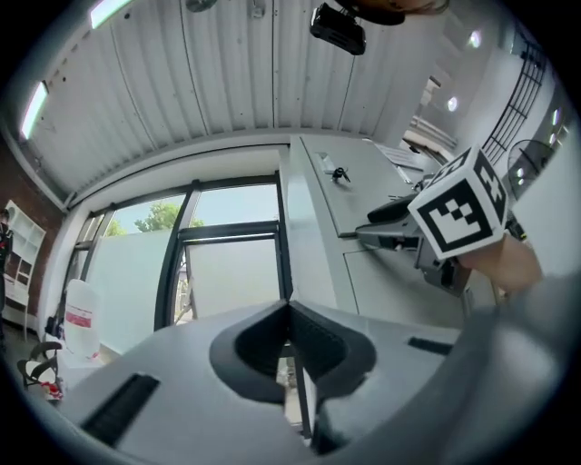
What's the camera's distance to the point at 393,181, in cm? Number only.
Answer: 33.9
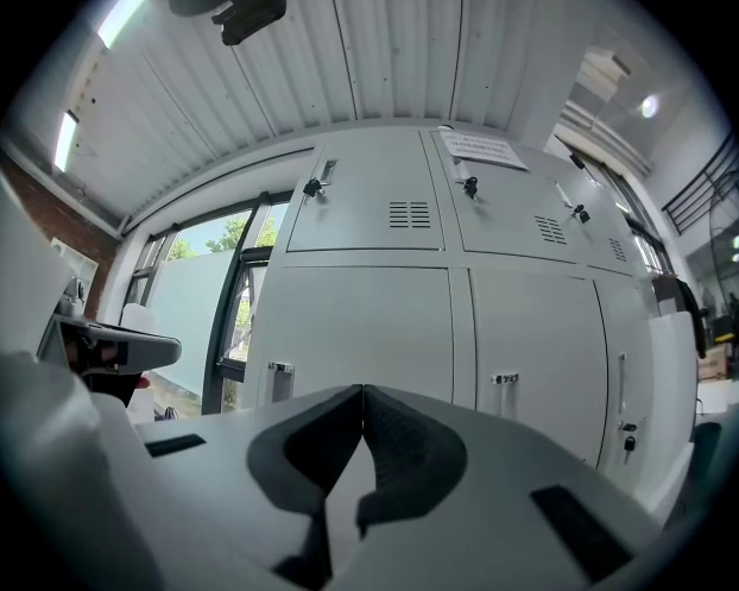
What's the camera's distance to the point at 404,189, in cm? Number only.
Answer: 31.0
